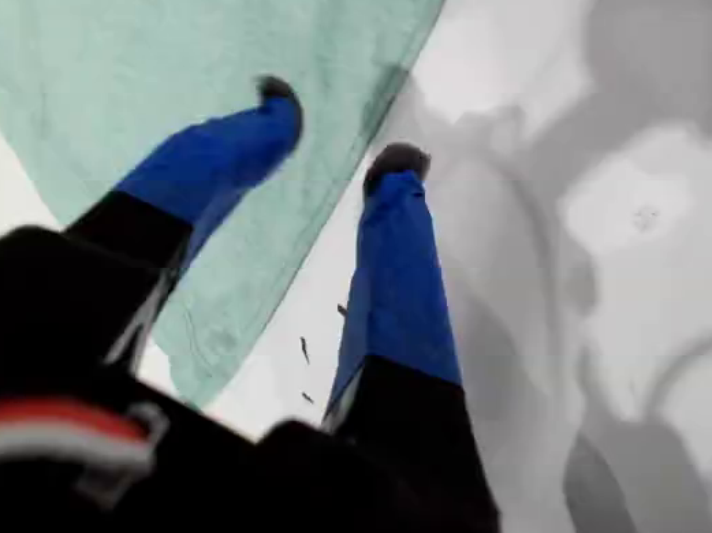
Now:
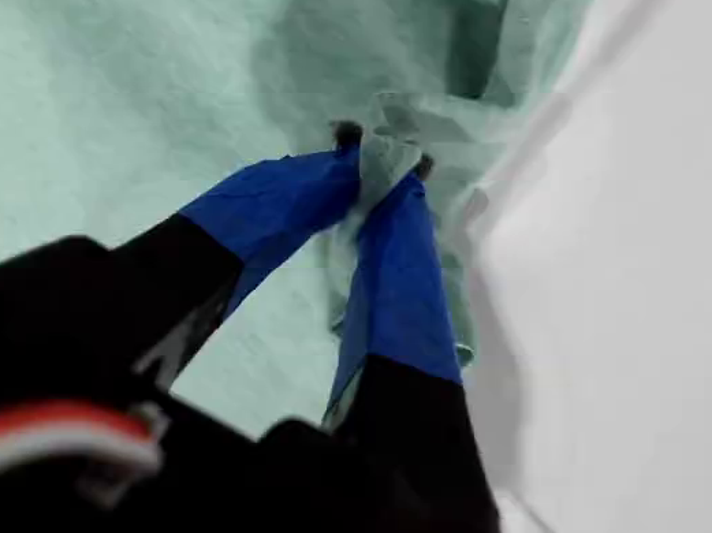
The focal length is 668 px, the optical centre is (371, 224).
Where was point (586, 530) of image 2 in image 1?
[702, 289]
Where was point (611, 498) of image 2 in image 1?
out of view
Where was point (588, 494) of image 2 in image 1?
[698, 221]
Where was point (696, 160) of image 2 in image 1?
out of view
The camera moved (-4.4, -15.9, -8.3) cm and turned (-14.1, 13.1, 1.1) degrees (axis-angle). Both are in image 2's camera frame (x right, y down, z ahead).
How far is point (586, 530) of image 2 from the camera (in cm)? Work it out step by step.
Same point in image 1: (702, 289)
Lens distortion: small
Without the rotation = (702, 289) rotated by (14.1, -13.1, -1.1) degrees = (529, 120)
Parallax in y = 120 - 530 = -410 px
Pixels from centre = 120 - 224 = -104 px
Depth = (focal length * move down - pixels from centre * move ahead) / parallax = (668 * (-15.9) - (-104) * (-8.3)) / (-410) = (-10621.2 - 863.2) / (-410) = -11484.4 / (-410) = 28.0 cm
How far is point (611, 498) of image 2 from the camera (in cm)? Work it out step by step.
Same point in image 1: out of view, so can't triangulate
Depth ~ 27.3 cm
